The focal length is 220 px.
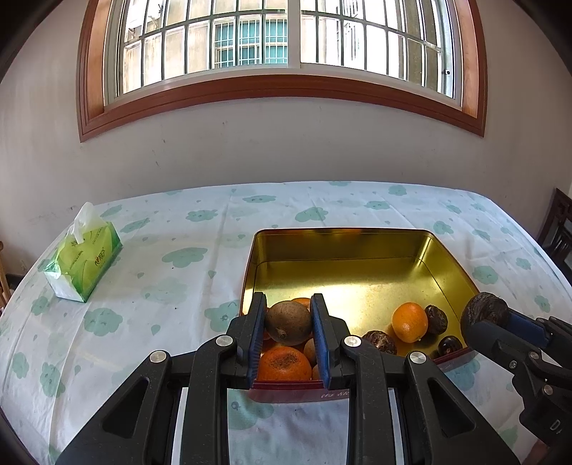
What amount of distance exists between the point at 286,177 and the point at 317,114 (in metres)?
0.211

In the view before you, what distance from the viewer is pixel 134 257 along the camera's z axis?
0.952 feet

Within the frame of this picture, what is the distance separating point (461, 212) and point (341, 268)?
42.7 cm

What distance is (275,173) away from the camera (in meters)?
0.631

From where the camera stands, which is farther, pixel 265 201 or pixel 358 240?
pixel 265 201

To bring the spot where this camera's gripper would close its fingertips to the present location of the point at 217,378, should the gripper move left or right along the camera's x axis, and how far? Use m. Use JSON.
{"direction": "left", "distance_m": 0.023}

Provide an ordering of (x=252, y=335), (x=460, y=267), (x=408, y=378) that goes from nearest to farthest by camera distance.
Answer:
(x=408, y=378) → (x=252, y=335) → (x=460, y=267)

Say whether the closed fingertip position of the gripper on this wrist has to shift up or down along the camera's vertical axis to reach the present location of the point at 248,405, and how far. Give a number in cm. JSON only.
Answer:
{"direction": "down", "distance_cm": 9.5}

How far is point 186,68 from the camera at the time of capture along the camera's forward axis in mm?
577

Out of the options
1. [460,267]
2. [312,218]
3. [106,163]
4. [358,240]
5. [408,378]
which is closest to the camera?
[408,378]

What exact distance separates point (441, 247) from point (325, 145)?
0.473 metres

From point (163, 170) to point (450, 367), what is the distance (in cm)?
78.1

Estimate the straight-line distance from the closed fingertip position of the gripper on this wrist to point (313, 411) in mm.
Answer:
101

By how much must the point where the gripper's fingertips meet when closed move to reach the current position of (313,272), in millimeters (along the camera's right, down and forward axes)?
(32, 2, 139)

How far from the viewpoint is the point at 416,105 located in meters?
0.519

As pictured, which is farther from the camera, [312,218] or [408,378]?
[312,218]

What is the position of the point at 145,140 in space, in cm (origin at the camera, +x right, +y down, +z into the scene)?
(-44.1, -31.7, 52.3)

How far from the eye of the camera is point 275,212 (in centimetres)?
40.5

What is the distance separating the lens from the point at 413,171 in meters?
0.651

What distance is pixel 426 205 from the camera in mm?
452

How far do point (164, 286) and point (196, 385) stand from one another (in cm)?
23.0

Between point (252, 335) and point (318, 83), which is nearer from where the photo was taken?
point (252, 335)

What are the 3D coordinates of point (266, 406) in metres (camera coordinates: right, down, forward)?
(-0.017, 0.131, 0.138)

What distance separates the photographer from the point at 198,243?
324 mm

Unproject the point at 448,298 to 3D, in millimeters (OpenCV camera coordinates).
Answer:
(202, 70, 217)

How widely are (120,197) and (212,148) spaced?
0.397 meters

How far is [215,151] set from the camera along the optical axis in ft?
1.896
